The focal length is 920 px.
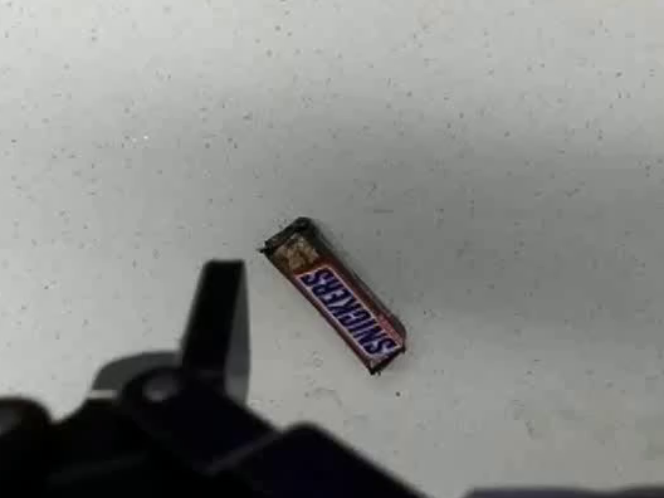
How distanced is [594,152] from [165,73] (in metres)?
0.265

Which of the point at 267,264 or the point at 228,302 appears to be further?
the point at 267,264

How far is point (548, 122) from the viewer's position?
55.6 centimetres

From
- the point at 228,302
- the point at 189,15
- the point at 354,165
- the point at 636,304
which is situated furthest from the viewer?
the point at 636,304

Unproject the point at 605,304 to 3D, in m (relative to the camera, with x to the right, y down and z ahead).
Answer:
(0.178, 0.036, 0.606)

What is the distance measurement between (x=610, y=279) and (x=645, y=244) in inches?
1.25

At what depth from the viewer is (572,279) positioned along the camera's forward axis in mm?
597

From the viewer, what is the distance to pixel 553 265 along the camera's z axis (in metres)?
0.592

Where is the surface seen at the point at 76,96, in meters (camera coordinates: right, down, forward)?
(-0.150, -0.089, 0.530)

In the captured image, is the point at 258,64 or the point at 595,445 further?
the point at 595,445

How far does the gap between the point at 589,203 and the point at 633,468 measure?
0.203m

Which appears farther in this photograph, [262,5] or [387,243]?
[387,243]

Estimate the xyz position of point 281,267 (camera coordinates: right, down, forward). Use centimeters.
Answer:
(-3.1, 1.1, 55.8)

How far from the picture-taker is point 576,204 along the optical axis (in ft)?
1.895

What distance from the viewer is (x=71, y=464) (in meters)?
0.109

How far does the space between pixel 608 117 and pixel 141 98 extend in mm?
281

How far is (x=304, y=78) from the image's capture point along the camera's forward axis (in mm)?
536

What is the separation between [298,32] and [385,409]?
0.258m

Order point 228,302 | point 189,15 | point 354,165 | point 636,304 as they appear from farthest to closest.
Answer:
point 636,304 > point 354,165 > point 189,15 > point 228,302

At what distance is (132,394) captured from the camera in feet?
0.368

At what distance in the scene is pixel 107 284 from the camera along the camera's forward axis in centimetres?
57.6

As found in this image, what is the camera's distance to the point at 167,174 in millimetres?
552

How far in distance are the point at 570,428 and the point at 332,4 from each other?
33.1 cm
